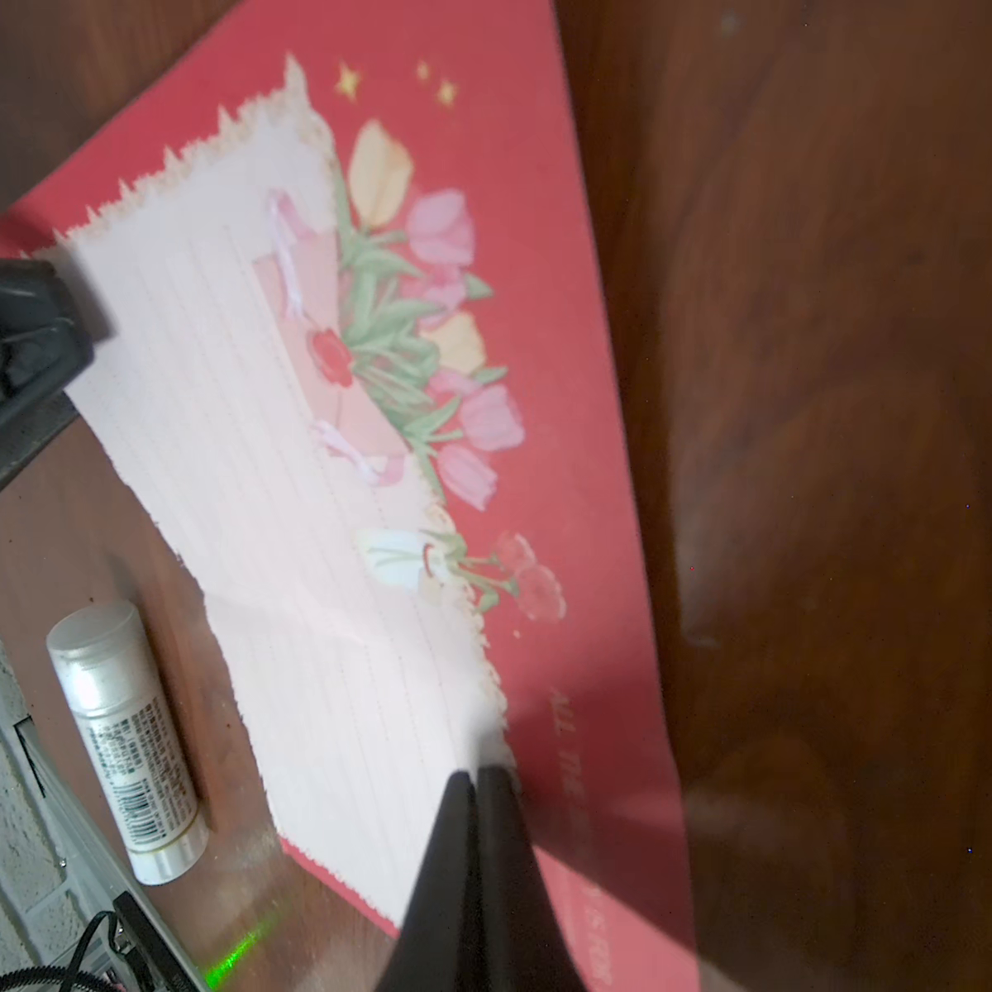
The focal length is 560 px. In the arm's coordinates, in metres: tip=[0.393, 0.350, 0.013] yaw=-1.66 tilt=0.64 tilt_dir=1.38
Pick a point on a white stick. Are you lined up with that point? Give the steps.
White stick: pixel (126, 729)
Spot straight below the gripper: (483, 784)
Offset right in the picture ~ -0.134 m
Offset up in the picture ~ -0.059 m, after correcting for the viewing angle (in raw pixels, the point is above the landing spot)
Picture right, in the arm's axes = (cos(yaw), sin(yaw)) = (cos(-1.66), sin(-1.66)) = (-0.089, -0.996)
Picture up, in the arm's axes = (-sin(yaw), cos(yaw)) = (0.996, -0.089)
Move = offset right * picture right + offset up * picture up = -0.134 * (-0.089, -0.996) + (-0.059) * (0.996, -0.089) = (-0.047, 0.139) m
New position = tip + move = (0.393, 0.350) + (-0.047, 0.139) = (0.346, 0.489) m
Length of the move = sqrt((-0.047)**2 + 0.139**2) = 0.147 m
Lined up (within 0.02 m)? 0.147 >= 0.02, so no
